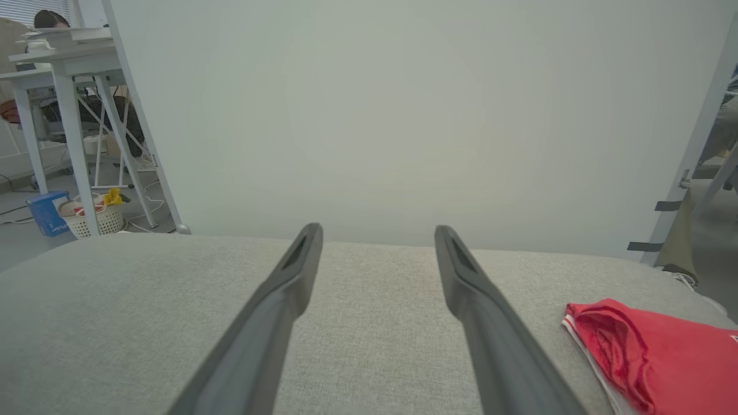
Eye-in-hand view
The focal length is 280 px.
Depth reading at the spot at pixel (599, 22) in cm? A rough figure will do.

44 cm

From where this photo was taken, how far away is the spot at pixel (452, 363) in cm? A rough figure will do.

25 cm

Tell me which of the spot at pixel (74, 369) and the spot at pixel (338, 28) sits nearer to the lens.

the spot at pixel (74, 369)

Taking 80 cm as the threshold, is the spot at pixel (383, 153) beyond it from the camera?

no

